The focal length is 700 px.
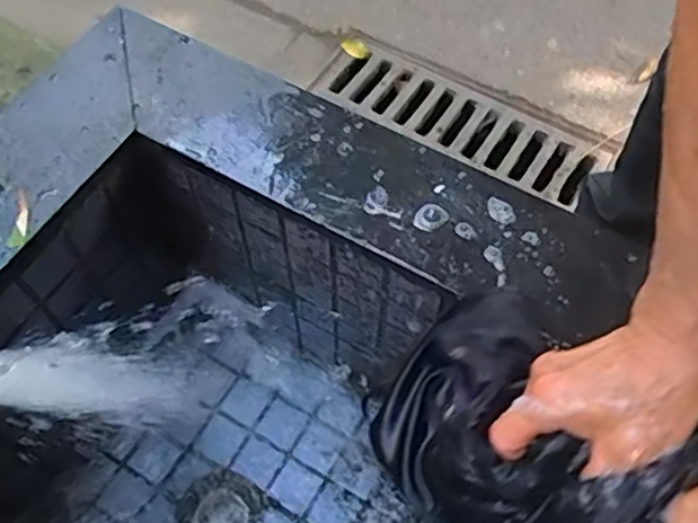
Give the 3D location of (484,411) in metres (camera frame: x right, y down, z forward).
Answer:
(0.081, 0.091, 0.420)

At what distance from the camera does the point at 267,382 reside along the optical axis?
0.79 metres

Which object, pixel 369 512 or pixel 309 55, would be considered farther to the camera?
pixel 309 55

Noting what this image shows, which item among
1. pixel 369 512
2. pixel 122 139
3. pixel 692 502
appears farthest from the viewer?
pixel 369 512

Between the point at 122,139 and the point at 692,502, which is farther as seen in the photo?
the point at 122,139

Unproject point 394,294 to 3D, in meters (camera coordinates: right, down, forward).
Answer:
(0.037, 0.027, 0.569)

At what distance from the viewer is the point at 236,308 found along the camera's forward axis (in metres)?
0.80

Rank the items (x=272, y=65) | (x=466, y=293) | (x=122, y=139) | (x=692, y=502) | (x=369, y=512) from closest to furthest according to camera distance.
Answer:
(x=692, y=502), (x=466, y=293), (x=122, y=139), (x=369, y=512), (x=272, y=65)

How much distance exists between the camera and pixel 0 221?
1.773 feet

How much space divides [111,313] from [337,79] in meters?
0.71

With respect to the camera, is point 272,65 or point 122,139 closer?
point 122,139

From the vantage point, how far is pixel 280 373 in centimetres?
79.6

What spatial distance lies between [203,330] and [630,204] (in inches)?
21.05

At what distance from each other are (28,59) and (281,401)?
27.61 inches

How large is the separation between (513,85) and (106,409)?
33.80 inches

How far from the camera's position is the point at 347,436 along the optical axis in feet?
2.53

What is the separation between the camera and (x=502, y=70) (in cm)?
123.9

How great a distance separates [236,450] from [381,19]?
2.838ft

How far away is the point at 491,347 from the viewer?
0.45 m

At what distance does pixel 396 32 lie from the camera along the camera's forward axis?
4.206 feet

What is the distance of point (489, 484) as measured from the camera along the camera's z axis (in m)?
0.40

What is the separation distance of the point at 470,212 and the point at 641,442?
232 millimetres

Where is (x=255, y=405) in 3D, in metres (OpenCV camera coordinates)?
(-0.105, 0.162, 0.787)
